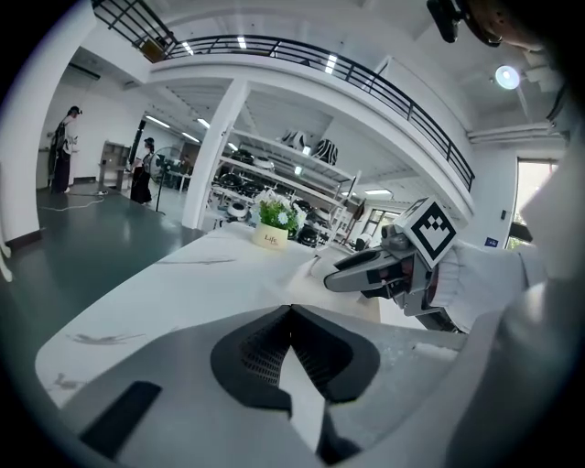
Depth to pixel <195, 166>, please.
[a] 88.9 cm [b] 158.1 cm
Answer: [b] 158.1 cm
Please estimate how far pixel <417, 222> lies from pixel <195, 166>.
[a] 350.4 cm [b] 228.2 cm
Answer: [b] 228.2 cm
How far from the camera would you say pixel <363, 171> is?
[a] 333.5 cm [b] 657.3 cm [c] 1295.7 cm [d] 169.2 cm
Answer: [a] 333.5 cm
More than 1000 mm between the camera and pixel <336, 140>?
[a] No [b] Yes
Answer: [b] Yes
